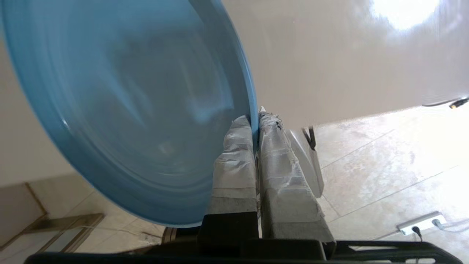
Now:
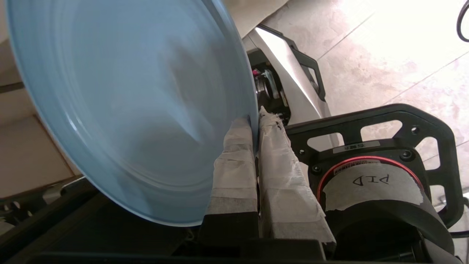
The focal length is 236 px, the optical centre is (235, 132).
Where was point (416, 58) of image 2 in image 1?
[385, 114]
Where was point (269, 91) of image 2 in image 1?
hidden
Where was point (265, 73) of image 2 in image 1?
hidden
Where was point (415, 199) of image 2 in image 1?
out of view
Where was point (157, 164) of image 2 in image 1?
out of view
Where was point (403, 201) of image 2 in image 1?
out of view
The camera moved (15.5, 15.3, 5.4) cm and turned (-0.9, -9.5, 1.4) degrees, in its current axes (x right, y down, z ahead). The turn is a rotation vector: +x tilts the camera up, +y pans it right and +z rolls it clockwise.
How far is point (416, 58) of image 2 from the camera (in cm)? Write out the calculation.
Match in image 1: (385, 114)
Lens distortion: small
Without the rotation = (385, 114) rotated by (0.9, 9.5, -1.4) degrees = (447, 103)
Disparity in y = 103 - 58 = 45 px
Pixels from centre = 103 - 132 = -29 px
Depth = (focal length · move down - pixels from centre · move ahead) / disparity = (236 · 15.3 - (-29) · 5.4) / 45 = (3610.8 - (-156.6)) / 45 = 3767.4 / 45 = 83.7 cm
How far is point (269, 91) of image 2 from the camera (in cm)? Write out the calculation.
Match in image 1: hidden, so can't triangulate
Depth by eye ≈ 89.9 cm
